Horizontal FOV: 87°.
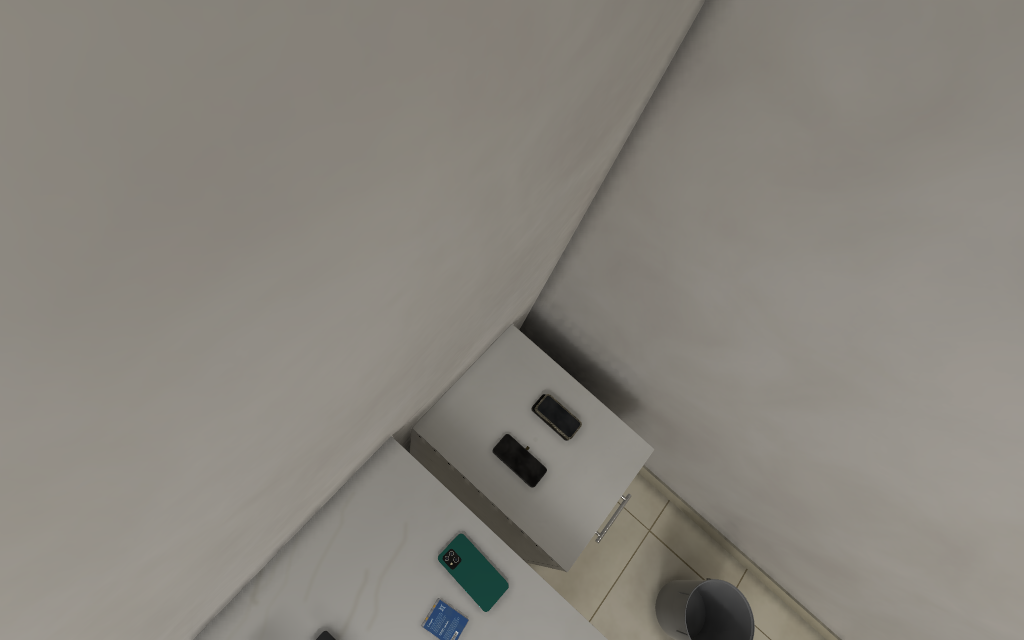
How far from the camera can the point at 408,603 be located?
1132 millimetres

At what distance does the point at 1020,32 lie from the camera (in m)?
0.566

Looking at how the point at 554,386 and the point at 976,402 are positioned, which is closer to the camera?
the point at 976,402

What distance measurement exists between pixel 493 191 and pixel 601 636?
1039 millimetres

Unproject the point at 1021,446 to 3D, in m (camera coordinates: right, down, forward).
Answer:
(0.859, 0.213, 0.909)

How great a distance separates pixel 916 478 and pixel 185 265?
1.373 m

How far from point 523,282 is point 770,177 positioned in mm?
556

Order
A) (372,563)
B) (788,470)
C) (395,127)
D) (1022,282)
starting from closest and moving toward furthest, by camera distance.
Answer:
(395,127) → (1022,282) → (372,563) → (788,470)

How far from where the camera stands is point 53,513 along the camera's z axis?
339 mm

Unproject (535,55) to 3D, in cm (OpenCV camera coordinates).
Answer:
(1.9, -21.3, 43.5)

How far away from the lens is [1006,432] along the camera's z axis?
90.9cm

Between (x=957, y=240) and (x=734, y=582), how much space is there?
1.713 metres

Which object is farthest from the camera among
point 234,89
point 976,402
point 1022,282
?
point 976,402

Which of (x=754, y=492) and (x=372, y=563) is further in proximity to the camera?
(x=754, y=492)

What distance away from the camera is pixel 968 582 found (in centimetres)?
125.1

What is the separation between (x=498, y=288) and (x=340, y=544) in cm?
64.7

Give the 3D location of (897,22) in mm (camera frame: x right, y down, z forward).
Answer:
(449, -347, 629)

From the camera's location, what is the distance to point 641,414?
70.00 inches

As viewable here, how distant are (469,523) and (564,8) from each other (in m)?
1.067

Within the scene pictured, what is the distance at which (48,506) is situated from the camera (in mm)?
329

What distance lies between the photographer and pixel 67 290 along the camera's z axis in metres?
0.227

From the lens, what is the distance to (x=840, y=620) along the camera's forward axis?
1.854 meters

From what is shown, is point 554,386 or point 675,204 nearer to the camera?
point 675,204
